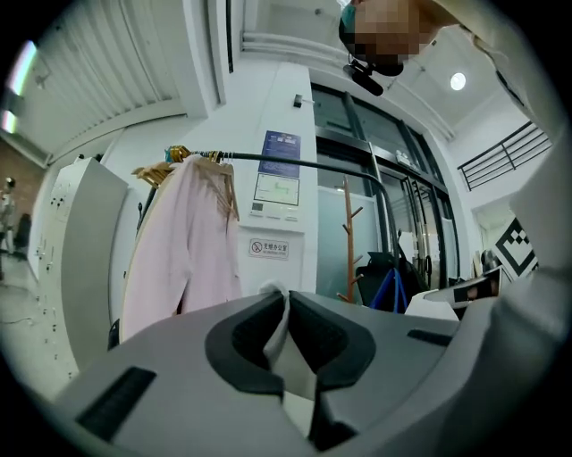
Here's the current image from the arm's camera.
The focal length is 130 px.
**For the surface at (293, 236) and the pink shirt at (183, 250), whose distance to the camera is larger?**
The surface at (293, 236)

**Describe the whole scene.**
A fisheye view looks past a grey gripper with black jaws toward a clothes rack holding pale pink clothing on hangers. Behind it are a white wall with a blue and white notice and a smaller sign, a wooden coat stand, and tall dark-framed glass doors and windows. A person with a blurred face leans in at the top right, and a pale cabinet stands on the left.

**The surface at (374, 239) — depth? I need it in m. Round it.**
1.38 m

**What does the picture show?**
A gripper's wide-angle view of a white-walled indoor space with pale pink clothing on a rack, posted signs, glass doors and a person at the upper right.

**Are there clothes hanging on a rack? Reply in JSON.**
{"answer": "yes"}

